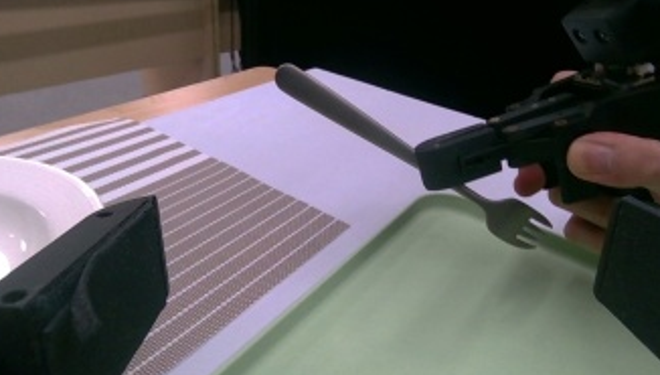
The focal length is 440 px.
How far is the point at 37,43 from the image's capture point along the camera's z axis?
1.37 m

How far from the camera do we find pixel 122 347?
0.07 metres

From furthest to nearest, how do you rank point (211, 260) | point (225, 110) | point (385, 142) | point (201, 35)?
point (201, 35), point (225, 110), point (211, 260), point (385, 142)

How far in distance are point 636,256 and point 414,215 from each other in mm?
253

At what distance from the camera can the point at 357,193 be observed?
1.222 feet

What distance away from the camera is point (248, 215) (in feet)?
1.08

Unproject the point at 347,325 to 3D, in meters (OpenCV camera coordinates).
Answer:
(0.010, 0.077, 0.244)

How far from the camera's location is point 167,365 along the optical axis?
215 millimetres

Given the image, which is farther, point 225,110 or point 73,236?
point 225,110

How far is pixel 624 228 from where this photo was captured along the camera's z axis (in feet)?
0.29

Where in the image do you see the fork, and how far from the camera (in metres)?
(351, 118), 0.209 metres

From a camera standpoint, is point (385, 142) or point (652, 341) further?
point (385, 142)

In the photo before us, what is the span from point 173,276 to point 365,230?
13.9cm

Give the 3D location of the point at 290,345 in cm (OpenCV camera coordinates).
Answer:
(-2.1, 8.3, 22.8)

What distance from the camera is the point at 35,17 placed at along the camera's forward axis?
1.35m

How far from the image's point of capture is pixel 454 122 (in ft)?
1.73

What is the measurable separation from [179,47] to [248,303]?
1774mm

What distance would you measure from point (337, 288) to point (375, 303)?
25 mm
